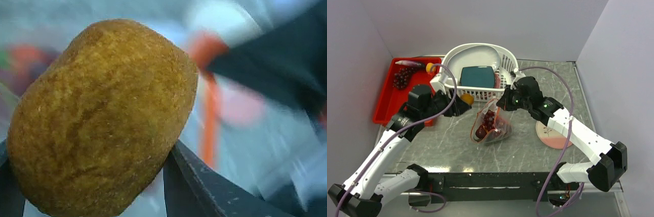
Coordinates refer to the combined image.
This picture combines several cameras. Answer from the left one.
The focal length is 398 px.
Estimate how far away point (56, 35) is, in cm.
46.8
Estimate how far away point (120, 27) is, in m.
0.117
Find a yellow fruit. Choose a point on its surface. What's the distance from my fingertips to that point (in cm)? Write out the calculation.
Where the fingertips would meet: pixel (98, 144), depth ≈ 14.9 cm
Yellow fruit: pixel (100, 120), depth ≈ 10.6 cm
Ahead = object depth - fingertip depth = 10.6 - 14.9 = -4.3 cm
Right of the fingertips ≈ 0.2 cm
Down from the fingertips ≈ -1.2 cm
Straight-line distance = √(ahead² + right² + down²) = √((-4.3)² + 0.2² + (-1.2)²) = 4.5 cm
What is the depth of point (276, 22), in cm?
25.2
